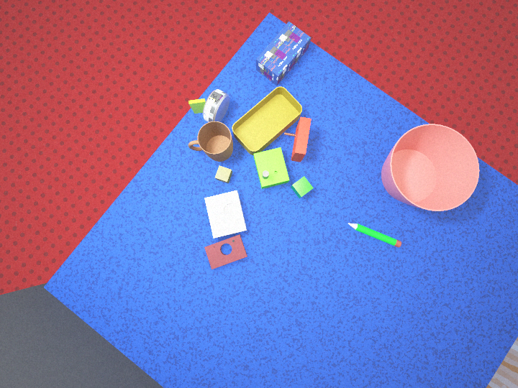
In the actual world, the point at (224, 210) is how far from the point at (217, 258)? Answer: approx. 11.9 cm
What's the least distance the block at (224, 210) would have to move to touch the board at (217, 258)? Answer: approx. 0.6 cm
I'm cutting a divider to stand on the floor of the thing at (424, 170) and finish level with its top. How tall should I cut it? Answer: approx. 11.0 cm
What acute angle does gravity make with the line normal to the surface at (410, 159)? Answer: approx. 0 degrees
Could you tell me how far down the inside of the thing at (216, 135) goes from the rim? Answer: approx. 9.0 cm
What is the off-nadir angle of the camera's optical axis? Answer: approx. 7 degrees
